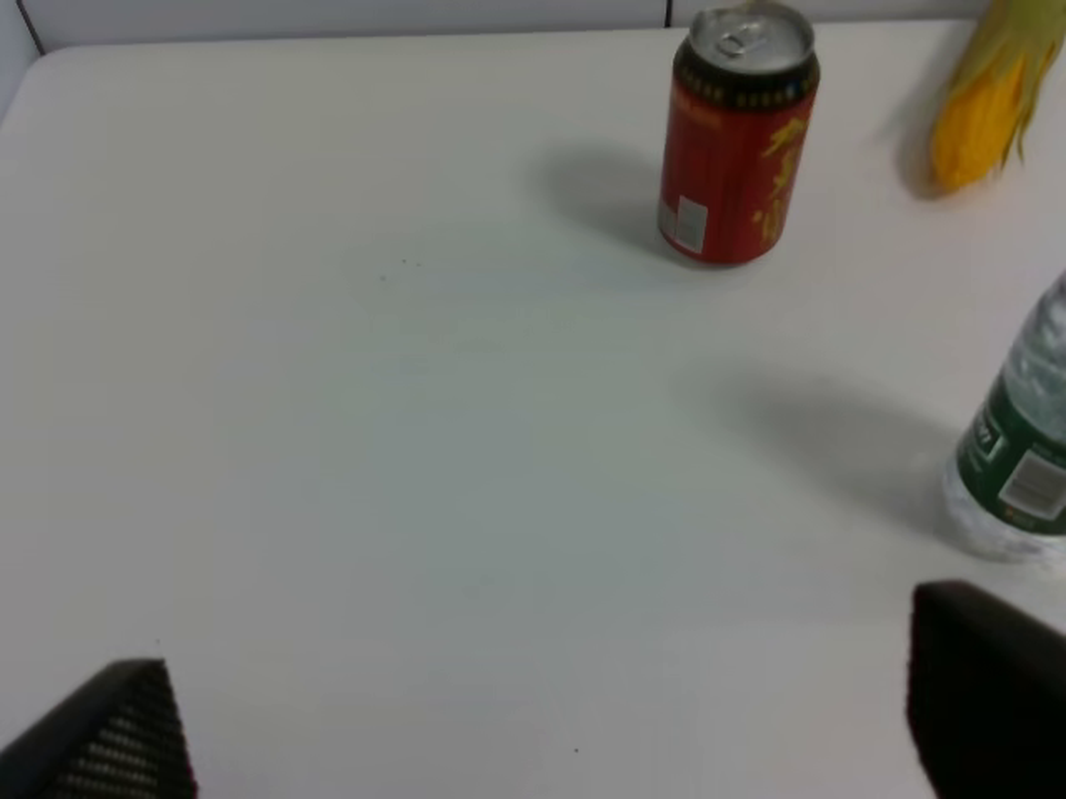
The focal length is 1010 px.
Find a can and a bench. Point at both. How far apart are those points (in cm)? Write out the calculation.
Can: pixel (737, 135), depth: about 43.3 cm
Bench: pixel (368, 418), depth: about 44.0 cm
Offset across the image: about 20.0 cm
Depth offset = 44.0 - 43.3 = 0.7 cm
Total distance = sqrt(offset across the image^2 + depth offset^2) = sqrt(20.0^2 + 0.7^2) = 20.0 cm
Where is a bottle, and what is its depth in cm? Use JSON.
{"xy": [1020, 458], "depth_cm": 34.9}
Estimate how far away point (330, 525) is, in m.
0.406
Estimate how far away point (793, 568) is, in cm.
39.5
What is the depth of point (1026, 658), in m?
0.093
